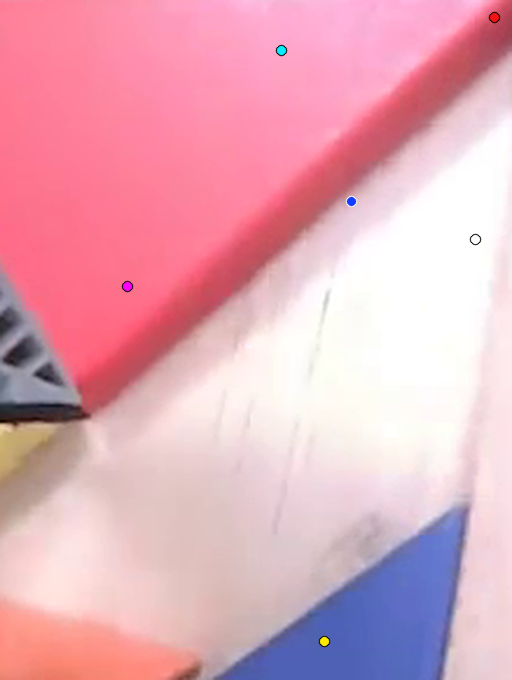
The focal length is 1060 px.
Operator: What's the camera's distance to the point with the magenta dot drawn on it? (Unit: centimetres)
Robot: ~11.9 cm
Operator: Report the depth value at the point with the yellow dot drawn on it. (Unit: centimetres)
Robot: ~10.7 cm
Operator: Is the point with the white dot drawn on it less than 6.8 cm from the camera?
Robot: No
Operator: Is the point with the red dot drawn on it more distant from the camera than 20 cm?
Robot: No
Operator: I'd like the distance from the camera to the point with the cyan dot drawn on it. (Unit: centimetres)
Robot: ~11.5 cm
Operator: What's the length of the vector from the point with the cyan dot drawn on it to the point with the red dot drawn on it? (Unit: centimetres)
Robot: ~2.1 cm
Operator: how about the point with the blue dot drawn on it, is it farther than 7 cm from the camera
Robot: Yes
